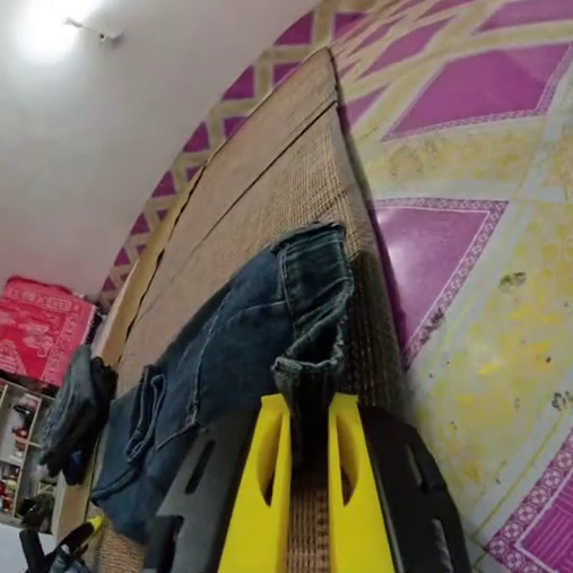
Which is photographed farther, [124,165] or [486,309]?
[124,165]

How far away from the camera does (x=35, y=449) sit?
94.89 inches

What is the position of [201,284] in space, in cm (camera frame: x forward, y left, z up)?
(62.1, 16.4, 0.9)

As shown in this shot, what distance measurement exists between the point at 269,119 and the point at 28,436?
3.461 meters

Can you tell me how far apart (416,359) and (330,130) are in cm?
46.3

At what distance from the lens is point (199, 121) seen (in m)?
2.003

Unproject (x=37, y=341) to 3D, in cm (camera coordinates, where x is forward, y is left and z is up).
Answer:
(272.1, 255.1, -35.2)

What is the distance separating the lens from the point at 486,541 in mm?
91

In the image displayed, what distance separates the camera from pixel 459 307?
0.590 ft

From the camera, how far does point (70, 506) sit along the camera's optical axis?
0.904 m

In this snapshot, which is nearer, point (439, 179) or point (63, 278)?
point (439, 179)

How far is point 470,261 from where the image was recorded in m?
0.192

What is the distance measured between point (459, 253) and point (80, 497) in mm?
1221

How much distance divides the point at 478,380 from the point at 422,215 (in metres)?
0.153

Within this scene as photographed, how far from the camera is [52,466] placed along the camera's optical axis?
2.636 ft

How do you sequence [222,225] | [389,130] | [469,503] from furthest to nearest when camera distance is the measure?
1. [222,225]
2. [389,130]
3. [469,503]

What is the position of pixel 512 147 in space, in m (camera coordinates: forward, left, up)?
(0.216, -0.173, 0.127)

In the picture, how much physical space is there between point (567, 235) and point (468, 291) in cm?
7.3

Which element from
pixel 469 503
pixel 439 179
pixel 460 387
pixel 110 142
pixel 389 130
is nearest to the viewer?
pixel 469 503

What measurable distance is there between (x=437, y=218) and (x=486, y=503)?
0.668 feet

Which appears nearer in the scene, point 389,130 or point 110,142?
point 389,130

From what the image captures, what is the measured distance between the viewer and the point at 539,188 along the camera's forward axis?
7.02 inches

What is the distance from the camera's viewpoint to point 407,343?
196 mm
